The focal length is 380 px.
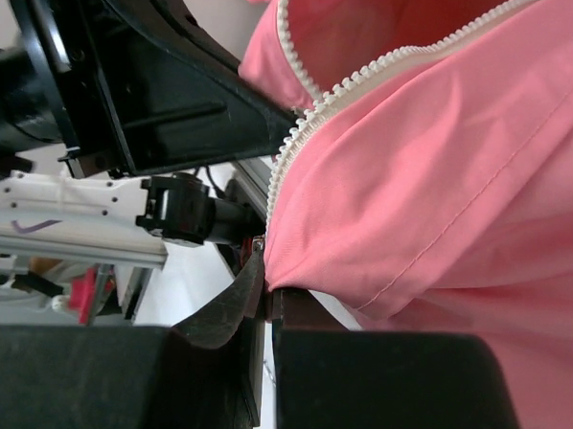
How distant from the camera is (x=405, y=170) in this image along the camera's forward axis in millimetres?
103

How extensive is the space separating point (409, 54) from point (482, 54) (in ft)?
0.069

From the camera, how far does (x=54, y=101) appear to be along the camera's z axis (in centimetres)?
16.0

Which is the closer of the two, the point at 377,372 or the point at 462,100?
the point at 377,372

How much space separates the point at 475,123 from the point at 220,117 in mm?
100

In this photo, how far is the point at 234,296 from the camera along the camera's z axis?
3.85 inches

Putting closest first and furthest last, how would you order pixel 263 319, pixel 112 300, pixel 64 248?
pixel 263 319, pixel 64 248, pixel 112 300

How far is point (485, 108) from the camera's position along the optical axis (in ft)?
0.347

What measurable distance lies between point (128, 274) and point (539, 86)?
1153 mm

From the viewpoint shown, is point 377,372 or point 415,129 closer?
point 377,372

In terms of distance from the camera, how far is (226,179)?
0.652 meters

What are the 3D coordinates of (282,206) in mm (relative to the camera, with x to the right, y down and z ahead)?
(-1, -2, 115)

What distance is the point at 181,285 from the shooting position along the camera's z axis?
73.9 cm

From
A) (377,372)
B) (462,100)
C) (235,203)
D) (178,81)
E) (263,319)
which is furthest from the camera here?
(235,203)

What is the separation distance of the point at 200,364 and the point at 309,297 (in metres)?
0.057

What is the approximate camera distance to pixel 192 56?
154mm

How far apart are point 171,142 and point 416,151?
0.377 ft

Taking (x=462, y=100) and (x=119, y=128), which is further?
(x=119, y=128)

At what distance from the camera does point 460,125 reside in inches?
4.10

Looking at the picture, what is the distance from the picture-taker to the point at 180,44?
15.5cm

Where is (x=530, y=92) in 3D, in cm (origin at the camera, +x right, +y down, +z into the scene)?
(6.9, -3.5, 10.5)

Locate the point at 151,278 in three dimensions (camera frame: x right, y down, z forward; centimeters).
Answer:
(-32.7, 15.4, 91.2)

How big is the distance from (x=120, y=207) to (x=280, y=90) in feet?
1.165
